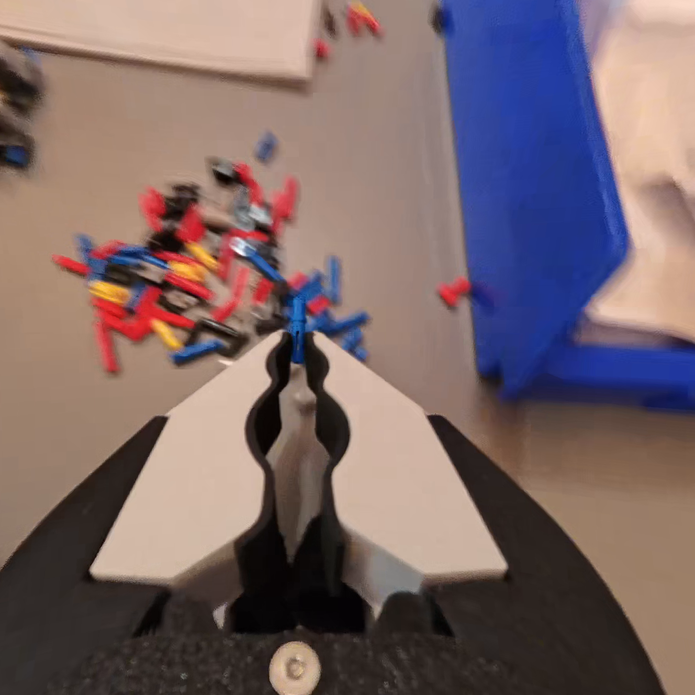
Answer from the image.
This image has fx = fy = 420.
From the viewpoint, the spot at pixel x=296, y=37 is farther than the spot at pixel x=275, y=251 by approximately 53 mm.
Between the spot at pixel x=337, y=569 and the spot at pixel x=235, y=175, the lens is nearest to the spot at pixel x=337, y=569.
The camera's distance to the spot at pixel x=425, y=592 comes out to 61 mm.
